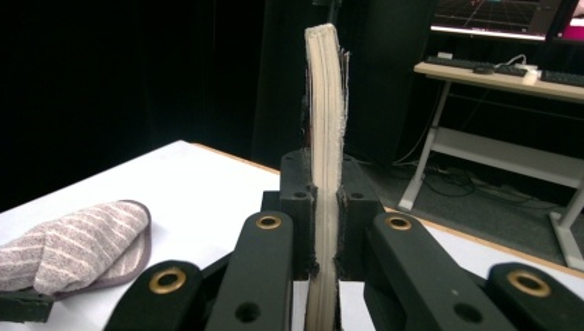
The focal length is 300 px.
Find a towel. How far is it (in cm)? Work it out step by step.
Position in the image: (81, 253)
Edge pixels: (66, 215), (84, 290)
Apparent span = √((84 − 66)² + (290 − 215)²) = 77 px
Physical span ≈ 8.2 cm
Distance = focal length × physical span / apparent span = 300 × 8.2 / 77 = 31.9 cm
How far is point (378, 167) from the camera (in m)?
2.027
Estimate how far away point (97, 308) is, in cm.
30.5
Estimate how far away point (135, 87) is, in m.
1.260
